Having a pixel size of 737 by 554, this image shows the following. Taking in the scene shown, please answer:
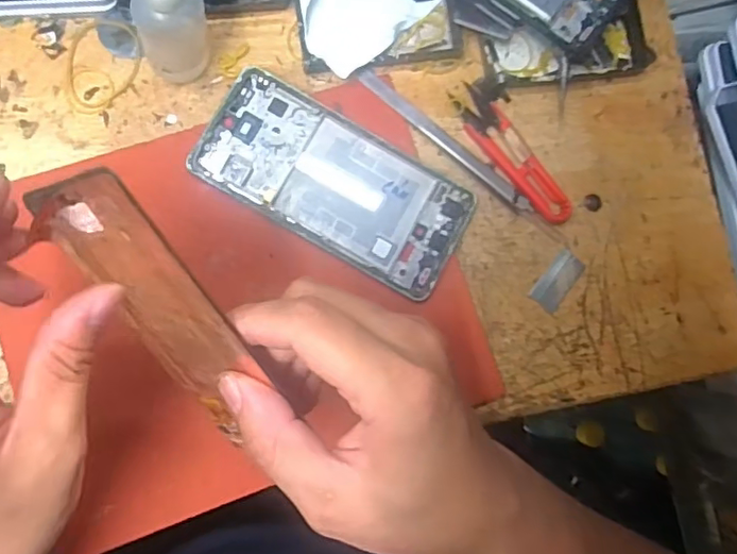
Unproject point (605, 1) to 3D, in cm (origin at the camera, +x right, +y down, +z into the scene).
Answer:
(13.9, -16.3, 35.5)

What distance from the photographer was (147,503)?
0.329 metres

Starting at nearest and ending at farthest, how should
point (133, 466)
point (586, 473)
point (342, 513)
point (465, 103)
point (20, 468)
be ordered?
point (20, 468)
point (342, 513)
point (133, 466)
point (465, 103)
point (586, 473)

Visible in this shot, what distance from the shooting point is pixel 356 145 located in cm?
35.7

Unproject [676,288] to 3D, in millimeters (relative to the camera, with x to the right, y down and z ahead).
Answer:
(190, 5, 391)

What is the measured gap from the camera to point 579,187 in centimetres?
38.4

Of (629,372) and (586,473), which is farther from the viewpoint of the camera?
(586,473)

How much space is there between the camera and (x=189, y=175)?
1.099 feet

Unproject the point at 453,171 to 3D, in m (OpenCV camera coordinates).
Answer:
(0.052, -0.066, 0.376)

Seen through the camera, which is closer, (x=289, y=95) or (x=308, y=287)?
(x=308, y=287)

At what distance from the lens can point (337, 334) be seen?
0.702 ft

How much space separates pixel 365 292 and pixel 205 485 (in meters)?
0.135

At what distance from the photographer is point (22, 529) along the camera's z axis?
0.679 feet

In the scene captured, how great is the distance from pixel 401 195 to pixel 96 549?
0.253 m

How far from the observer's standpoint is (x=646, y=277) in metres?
0.388

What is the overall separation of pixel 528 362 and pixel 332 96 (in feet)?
0.644

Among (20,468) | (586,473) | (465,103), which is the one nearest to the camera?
(20,468)

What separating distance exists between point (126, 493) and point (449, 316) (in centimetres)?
20.0

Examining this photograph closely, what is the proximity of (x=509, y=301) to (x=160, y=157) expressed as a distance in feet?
0.723

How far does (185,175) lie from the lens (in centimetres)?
33.5

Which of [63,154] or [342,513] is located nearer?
[342,513]

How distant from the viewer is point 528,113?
38.4 cm

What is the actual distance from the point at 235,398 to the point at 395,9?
0.820 ft
